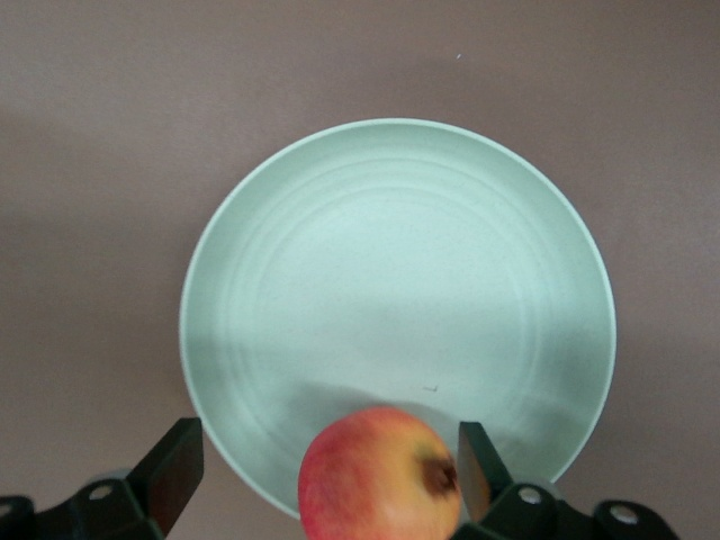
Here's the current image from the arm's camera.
Which one is deeper in the image, the red fruit at (376, 473) or the spot at (17, 288)?
Answer: the spot at (17, 288)
I'd like the distance from the camera to the spot at (219, 181). Round it.
Answer: 10 in
Distance of the spot at (551, 442) from the lens? Round it.
Answer: 9 in
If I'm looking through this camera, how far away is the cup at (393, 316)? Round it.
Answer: I can't see the cup here.
depth of the plate at (395, 282)
Round it.
Answer: 10 in
